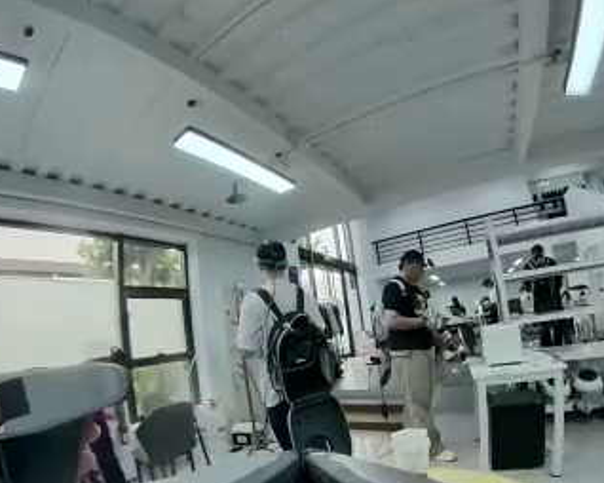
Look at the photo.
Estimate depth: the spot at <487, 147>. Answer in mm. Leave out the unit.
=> 2919
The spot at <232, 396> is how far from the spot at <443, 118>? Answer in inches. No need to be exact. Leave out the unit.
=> 153
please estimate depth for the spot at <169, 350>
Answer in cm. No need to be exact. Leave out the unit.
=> 320
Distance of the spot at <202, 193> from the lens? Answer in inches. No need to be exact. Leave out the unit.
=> 129
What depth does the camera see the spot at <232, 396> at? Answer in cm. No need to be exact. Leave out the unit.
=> 324
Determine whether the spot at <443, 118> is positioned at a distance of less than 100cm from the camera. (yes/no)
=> no
